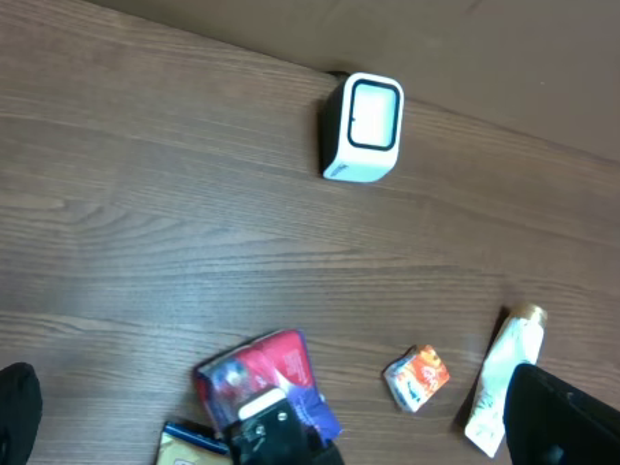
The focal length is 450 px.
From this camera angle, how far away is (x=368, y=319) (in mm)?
602

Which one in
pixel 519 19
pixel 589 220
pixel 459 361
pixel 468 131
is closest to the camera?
pixel 519 19

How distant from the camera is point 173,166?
1.698ft

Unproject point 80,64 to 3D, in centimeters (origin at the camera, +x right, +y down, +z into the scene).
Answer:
(-26.7, -19.5, 49.0)

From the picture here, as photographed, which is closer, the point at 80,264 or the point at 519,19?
the point at 80,264

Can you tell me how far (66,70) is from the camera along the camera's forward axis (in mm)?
481

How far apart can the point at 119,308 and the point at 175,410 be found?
4.97 inches

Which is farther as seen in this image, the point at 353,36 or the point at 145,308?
the point at 353,36

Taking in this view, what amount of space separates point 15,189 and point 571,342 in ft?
2.75

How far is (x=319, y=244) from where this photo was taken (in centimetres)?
59.0

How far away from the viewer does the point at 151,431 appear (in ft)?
1.48

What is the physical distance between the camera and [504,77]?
0.67m

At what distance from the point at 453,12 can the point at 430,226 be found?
28.8 centimetres

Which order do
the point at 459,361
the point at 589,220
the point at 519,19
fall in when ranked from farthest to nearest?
the point at 589,220, the point at 459,361, the point at 519,19

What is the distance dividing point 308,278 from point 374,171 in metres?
0.17

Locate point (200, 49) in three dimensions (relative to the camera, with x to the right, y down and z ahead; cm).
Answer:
(-14.3, -23.8, 56.6)

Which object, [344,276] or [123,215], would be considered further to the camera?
[344,276]

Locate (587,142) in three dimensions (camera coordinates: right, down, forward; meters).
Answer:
(0.501, -0.163, 0.854)

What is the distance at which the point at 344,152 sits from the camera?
0.56 m

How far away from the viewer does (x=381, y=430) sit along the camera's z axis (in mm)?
577

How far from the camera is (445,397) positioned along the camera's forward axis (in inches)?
24.96

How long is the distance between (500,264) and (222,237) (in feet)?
1.49

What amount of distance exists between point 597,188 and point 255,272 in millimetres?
714
